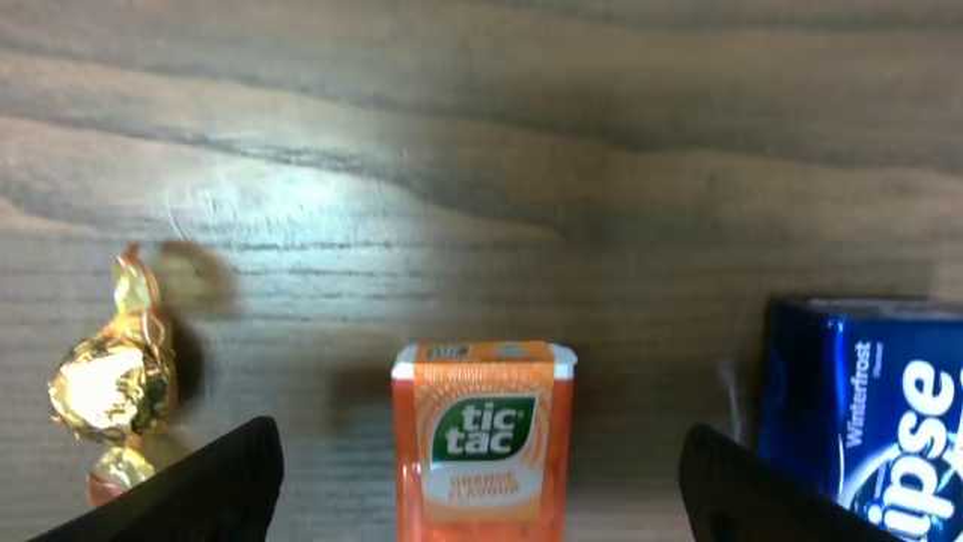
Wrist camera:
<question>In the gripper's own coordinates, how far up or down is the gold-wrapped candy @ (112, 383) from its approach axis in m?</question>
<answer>0.010 metres up.</answer>
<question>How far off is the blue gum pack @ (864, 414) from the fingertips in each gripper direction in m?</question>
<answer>0.082 metres to the right; 0.004 metres up; 0.009 metres forward.</answer>
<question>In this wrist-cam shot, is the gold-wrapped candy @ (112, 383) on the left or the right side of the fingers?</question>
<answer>Left.</answer>
